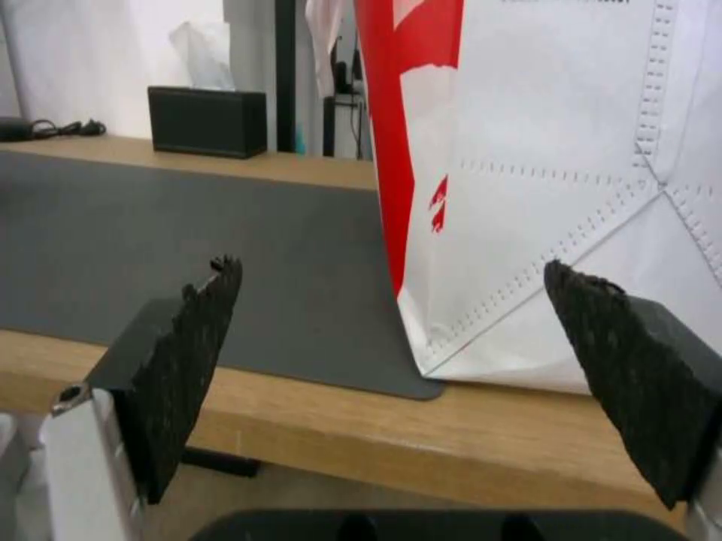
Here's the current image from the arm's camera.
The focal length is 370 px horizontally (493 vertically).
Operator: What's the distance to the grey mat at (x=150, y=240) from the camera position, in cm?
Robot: 39.7 cm
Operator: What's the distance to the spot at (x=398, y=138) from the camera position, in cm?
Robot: 21.3 cm
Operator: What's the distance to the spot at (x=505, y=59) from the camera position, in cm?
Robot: 17.6 cm
